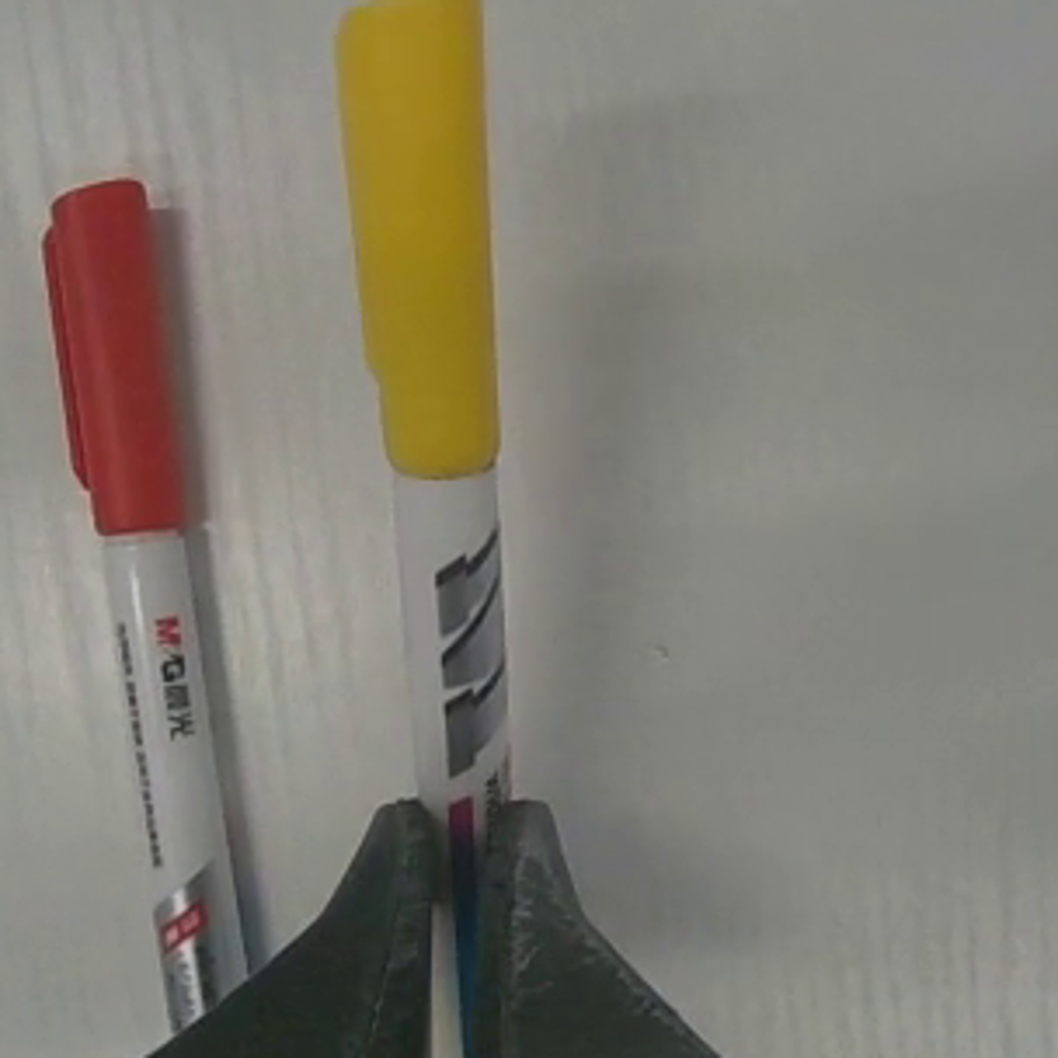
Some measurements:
Operator: With the yellow cap at (408, 50) as the goal, is the required motion of the red cap at (99, 252) to the left or to the right in the image?
Robot: right
Operator: relative to the camera, is the yellow cap at (408, 50) farther or closer than the red cap at (99, 252)?
Robot: closer
Operator: Is the red cap at (99, 252) narrow enough to grasp if the fingers open to 1 in?
Robot: yes
